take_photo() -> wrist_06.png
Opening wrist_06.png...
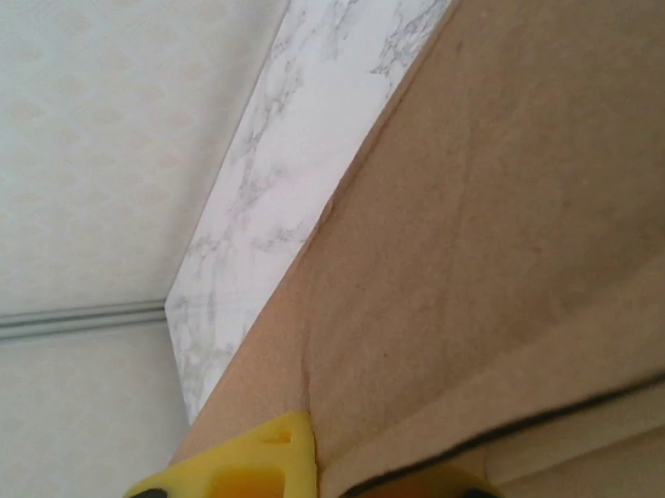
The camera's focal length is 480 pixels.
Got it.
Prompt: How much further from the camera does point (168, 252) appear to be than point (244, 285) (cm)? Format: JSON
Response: {"result_cm": 20.7}

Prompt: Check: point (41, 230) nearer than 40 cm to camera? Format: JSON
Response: {"result": false}

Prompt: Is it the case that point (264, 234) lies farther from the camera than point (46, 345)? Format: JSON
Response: {"result": false}

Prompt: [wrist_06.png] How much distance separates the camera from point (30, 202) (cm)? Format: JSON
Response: {"result_cm": 51.6}

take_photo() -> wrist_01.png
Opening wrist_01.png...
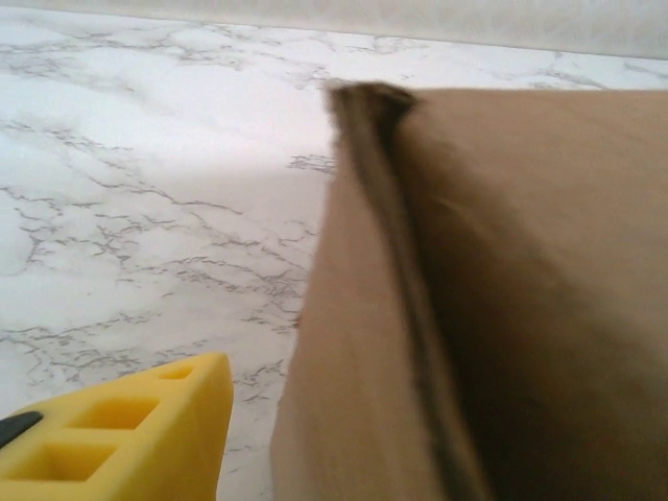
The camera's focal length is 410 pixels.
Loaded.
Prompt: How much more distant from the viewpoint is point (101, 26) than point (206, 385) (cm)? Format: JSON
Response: {"result_cm": 22.9}

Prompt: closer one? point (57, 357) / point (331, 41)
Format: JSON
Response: {"result": "point (57, 357)"}

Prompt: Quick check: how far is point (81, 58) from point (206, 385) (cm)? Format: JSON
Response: {"result_cm": 29.8}

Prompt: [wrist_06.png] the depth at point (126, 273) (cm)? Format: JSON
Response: {"result_cm": 71.7}

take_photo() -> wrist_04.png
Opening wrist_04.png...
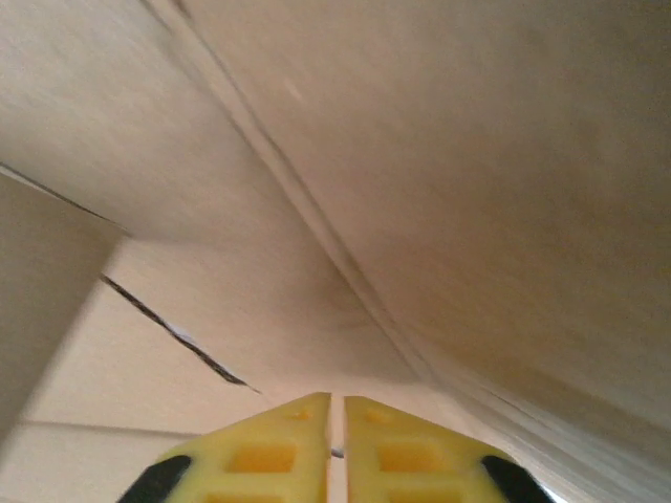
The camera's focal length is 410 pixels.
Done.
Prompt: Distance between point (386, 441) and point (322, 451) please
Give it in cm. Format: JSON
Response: {"result_cm": 1.1}

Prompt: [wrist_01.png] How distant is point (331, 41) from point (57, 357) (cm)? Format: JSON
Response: {"result_cm": 31.4}

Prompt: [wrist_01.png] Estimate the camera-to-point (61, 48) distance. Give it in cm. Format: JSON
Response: {"result_cm": 28.4}

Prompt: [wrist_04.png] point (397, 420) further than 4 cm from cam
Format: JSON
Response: {"result": true}

